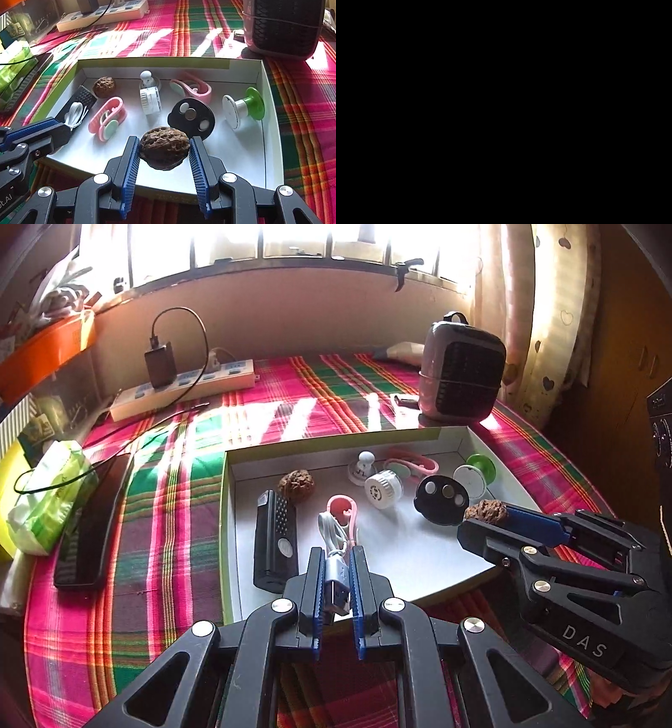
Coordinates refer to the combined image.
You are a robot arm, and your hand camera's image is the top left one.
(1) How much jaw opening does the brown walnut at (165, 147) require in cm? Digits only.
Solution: 3.0
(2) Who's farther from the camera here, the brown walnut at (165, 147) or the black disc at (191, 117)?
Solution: black disc
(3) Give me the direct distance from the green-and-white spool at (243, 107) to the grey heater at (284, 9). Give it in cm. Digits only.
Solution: 14.5
